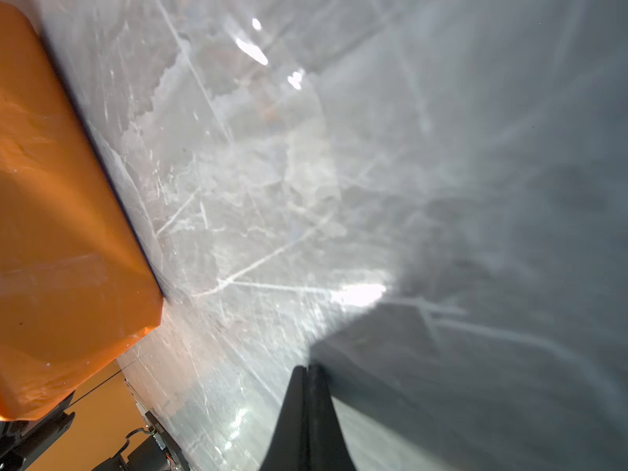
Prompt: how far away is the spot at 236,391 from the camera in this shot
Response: about 16.1 cm

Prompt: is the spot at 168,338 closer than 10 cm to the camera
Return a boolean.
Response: false

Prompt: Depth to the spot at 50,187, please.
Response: about 14.6 cm

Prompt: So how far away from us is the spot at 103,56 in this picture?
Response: about 11.2 cm

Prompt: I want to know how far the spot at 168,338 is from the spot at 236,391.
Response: about 9.8 cm

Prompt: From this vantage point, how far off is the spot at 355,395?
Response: about 8.8 cm

